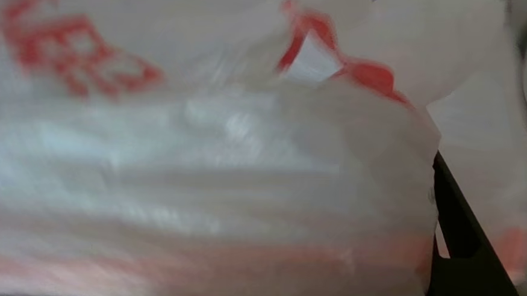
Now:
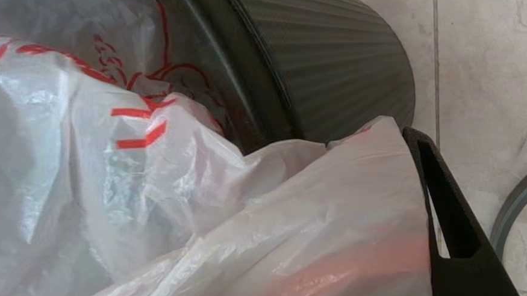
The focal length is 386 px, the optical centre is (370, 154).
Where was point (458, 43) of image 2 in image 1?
out of view
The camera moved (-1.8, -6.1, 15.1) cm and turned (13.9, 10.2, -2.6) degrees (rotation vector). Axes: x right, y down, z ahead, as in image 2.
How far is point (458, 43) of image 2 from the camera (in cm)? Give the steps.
In image 1: out of view, so can't triangulate
Estimated depth ~ 31.8 cm
